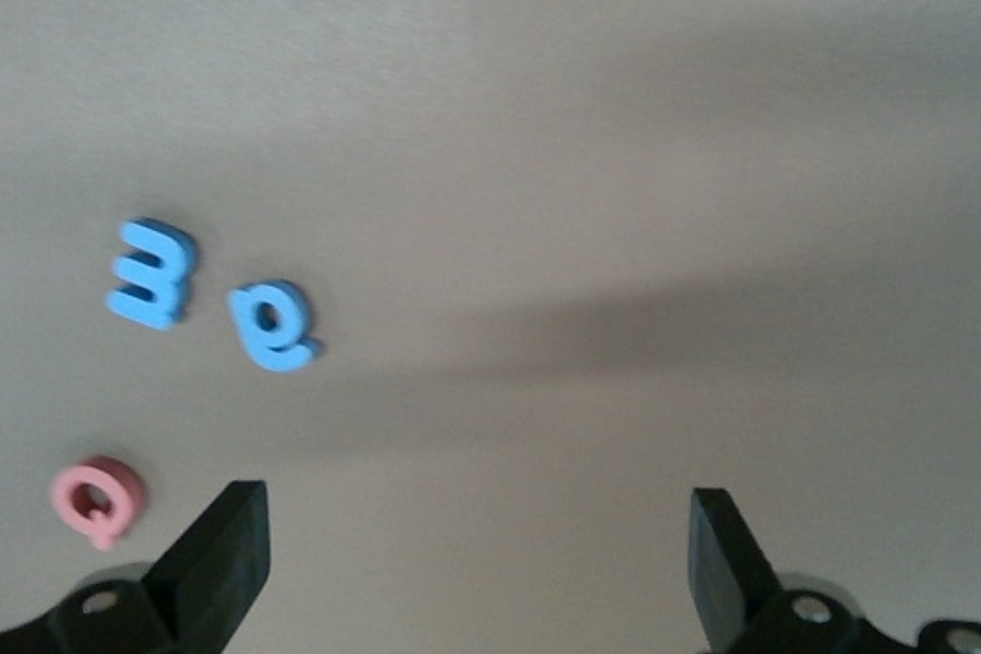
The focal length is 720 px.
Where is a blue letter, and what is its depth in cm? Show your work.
Position in the image: (156, 272)
Edge pixels: (113, 266), (185, 280)
Apparent size = sqrt((185 - 113)^2 + (280 - 266)^2) = 73 px
Real size ≈ 2.7 cm
Depth = focal length * real size / apparent size = 720 * 2.7 / 73 = 26.6 cm
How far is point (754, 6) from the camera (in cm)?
21.8
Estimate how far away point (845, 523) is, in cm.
26.4
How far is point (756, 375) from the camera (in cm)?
25.1
